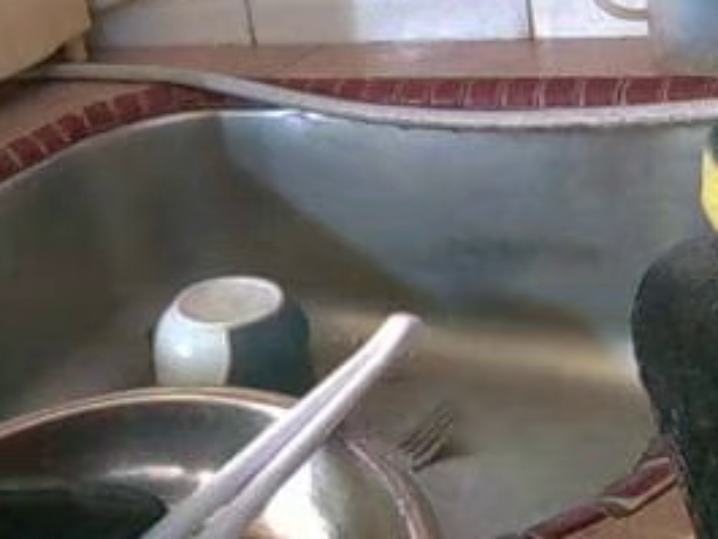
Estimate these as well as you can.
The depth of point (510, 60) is 58.1 centimeters.
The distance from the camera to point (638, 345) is 10.5 centimeters.
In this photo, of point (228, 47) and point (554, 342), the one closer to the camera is point (554, 342).
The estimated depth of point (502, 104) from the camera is 53.7 centimeters.
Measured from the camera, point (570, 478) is 51.7 centimeters away.
